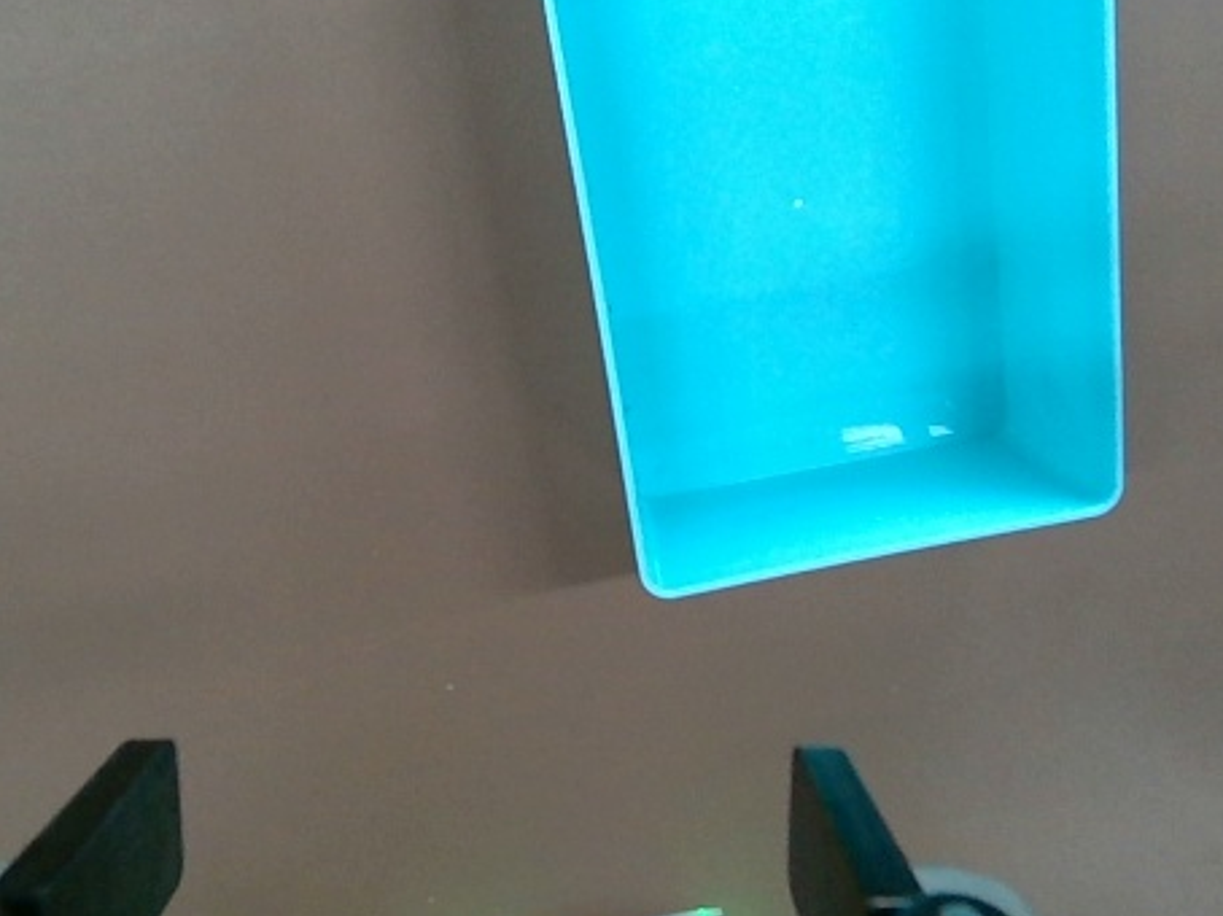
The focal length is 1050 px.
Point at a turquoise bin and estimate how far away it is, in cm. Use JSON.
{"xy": [836, 49], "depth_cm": 53.6}
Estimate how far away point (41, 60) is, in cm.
51.5
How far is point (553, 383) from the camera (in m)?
0.57
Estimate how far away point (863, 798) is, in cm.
12.8
